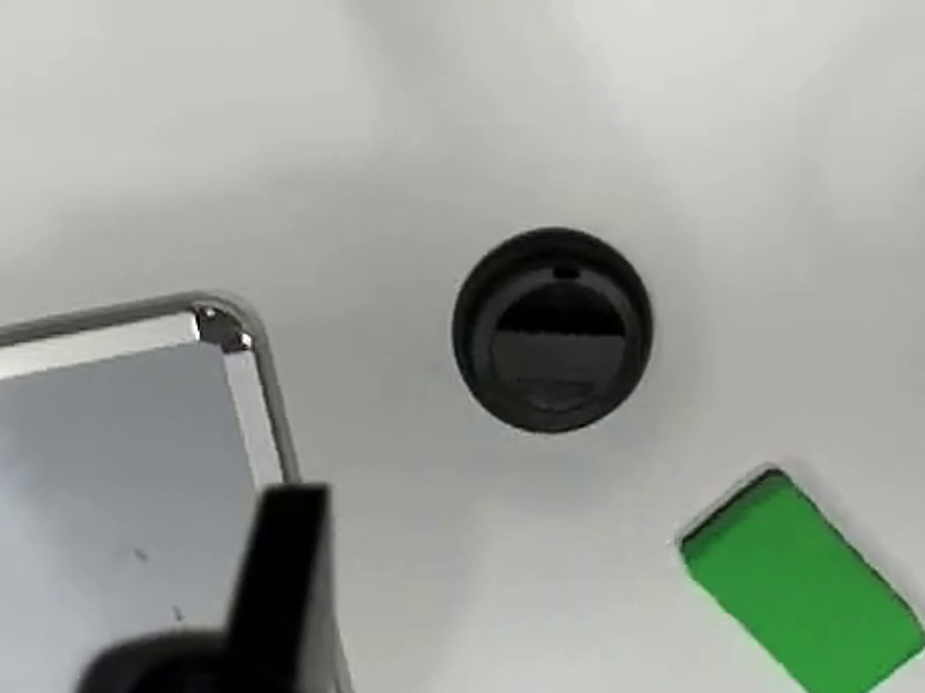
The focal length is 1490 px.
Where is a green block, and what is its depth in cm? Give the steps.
Location: (777, 565)
Edge pixels: (756, 638), (852, 547)
Apparent span = √((852 − 756)² + (638 − 547)²) = 132 px
Real span ≈ 5.5 cm
Distance from the camera = focal length × real span ÷ apparent span = 1490 × 5.5 ÷ 132 = 62.1 cm
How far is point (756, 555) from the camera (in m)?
0.612
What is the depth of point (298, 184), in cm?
55.9
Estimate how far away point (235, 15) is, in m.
0.535
